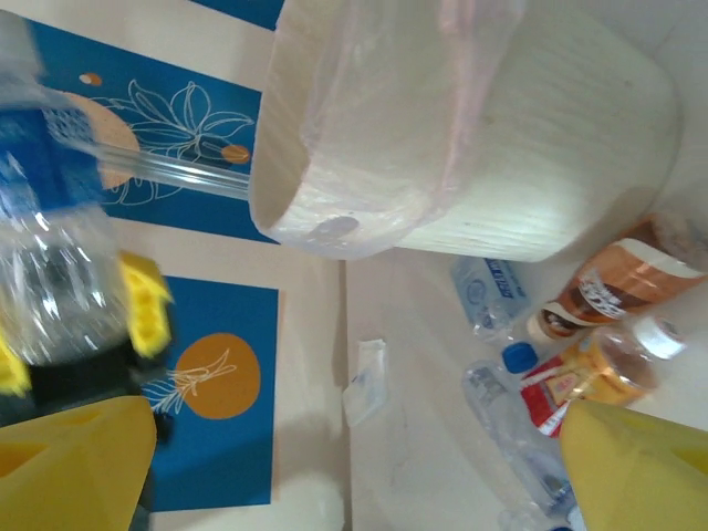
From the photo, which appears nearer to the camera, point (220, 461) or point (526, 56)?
point (526, 56)

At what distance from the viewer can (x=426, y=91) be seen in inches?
9.27

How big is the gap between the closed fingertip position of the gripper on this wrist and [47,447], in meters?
0.056

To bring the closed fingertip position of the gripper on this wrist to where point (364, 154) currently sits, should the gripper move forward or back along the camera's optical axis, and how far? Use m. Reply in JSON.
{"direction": "forward", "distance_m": 0.153}

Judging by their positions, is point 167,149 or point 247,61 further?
point 167,149

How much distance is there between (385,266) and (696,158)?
0.502 metres

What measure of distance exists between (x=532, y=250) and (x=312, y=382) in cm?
62.4

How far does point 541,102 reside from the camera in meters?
0.280

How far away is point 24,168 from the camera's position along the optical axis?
196 mm

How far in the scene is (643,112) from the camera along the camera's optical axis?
331 millimetres

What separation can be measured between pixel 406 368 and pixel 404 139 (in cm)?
48.7

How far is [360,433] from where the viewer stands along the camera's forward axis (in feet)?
2.566

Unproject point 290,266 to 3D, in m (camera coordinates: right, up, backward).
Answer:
(-0.138, -0.001, -0.982)

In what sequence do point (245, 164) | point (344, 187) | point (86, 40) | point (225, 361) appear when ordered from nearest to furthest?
1. point (344, 187)
2. point (86, 40)
3. point (225, 361)
4. point (245, 164)

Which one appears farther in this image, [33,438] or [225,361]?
[225,361]

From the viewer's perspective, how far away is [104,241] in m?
0.231

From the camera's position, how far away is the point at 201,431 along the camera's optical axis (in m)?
0.774

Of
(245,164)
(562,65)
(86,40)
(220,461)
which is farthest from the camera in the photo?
(245,164)

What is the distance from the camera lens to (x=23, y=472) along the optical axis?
6.2 cm

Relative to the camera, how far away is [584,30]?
0.976ft

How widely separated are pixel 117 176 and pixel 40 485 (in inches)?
37.49

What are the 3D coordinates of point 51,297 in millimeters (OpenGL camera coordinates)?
(-155, -16, -222)

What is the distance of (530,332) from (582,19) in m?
0.268

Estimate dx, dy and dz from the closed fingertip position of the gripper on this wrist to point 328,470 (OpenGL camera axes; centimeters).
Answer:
(-4.8, -36.8, -75.3)

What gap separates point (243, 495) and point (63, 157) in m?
0.723

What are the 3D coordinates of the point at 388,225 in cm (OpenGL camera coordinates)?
(2.5, 2.7, -29.5)

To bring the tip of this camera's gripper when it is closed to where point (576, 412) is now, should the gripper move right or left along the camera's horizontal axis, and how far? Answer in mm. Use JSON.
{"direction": "right", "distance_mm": 45}
